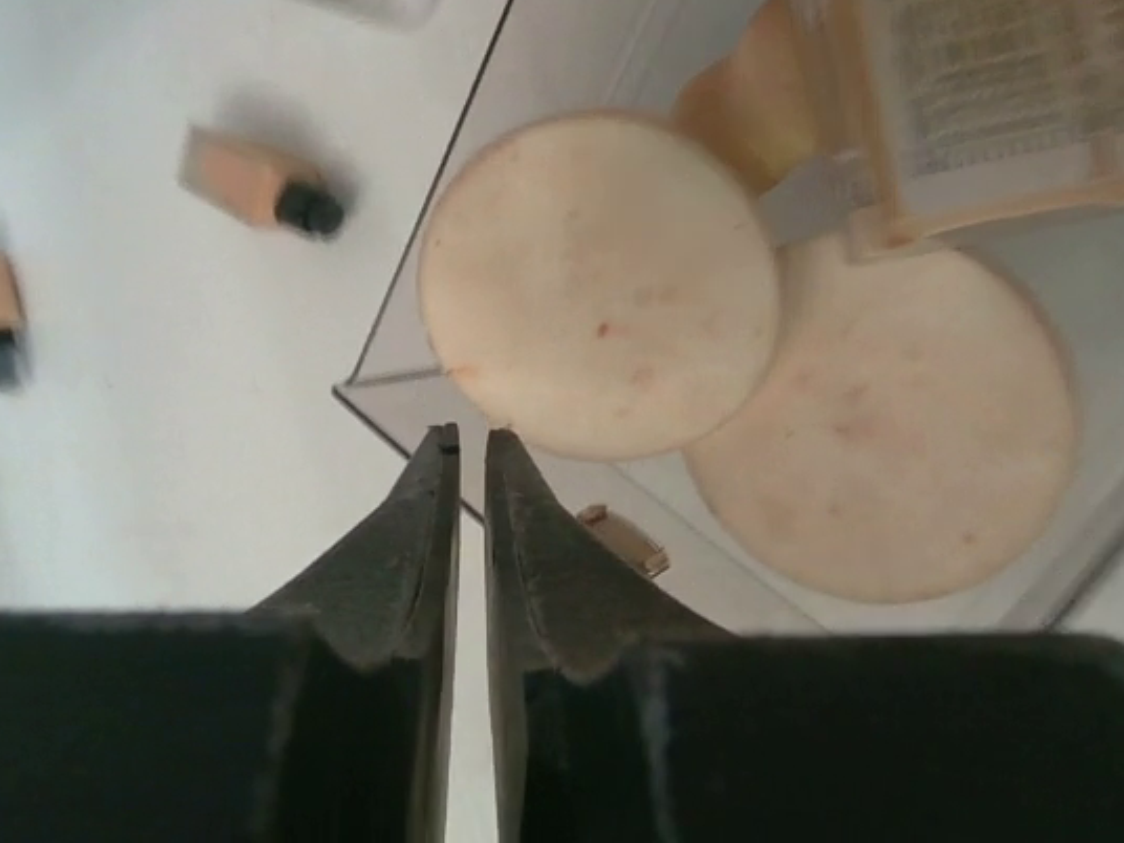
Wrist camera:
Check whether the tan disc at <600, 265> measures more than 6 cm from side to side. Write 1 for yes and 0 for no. 1
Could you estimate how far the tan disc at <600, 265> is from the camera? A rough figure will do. 21 cm
